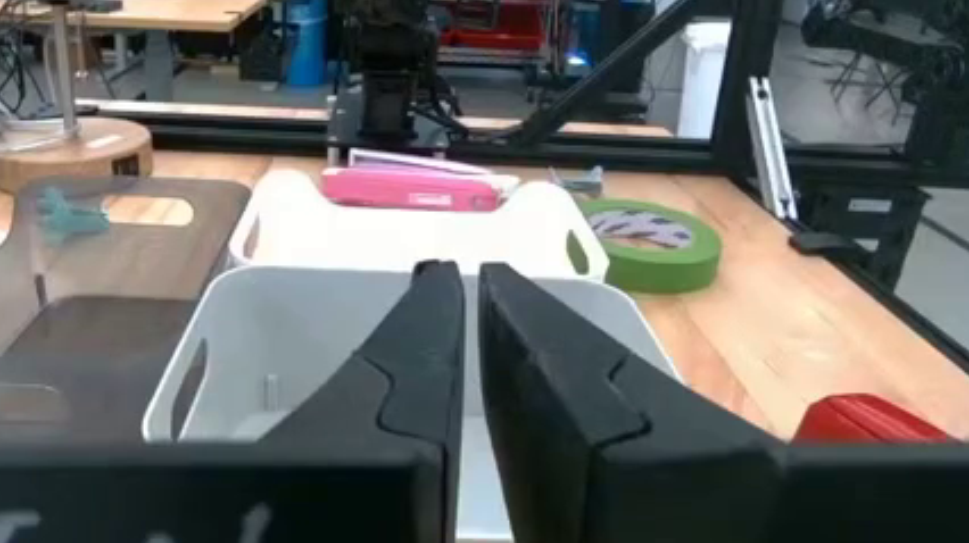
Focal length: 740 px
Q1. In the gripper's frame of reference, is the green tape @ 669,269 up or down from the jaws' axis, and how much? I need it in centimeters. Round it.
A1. 18 down

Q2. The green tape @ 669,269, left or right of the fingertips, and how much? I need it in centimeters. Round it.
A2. 17 to the right

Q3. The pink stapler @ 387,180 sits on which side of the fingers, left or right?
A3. left

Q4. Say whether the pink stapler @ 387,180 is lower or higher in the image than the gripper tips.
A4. higher

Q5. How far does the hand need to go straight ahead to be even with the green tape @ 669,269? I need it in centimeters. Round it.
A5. 37

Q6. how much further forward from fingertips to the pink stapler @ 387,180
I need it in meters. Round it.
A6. 0.37

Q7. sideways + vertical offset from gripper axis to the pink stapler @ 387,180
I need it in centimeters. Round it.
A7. 2 to the left / 12 down

